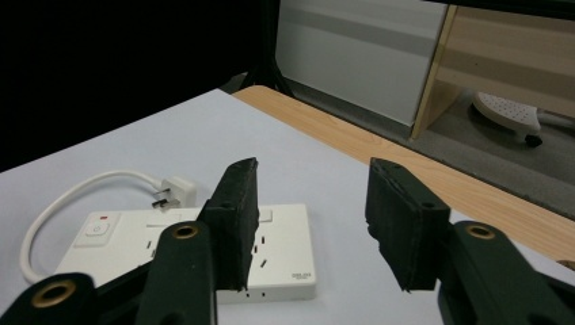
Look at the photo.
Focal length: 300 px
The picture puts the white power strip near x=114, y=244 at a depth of 0.259 meters.
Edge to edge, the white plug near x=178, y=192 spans 0.031 meters.
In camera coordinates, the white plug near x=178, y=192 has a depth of 0.299 meters.
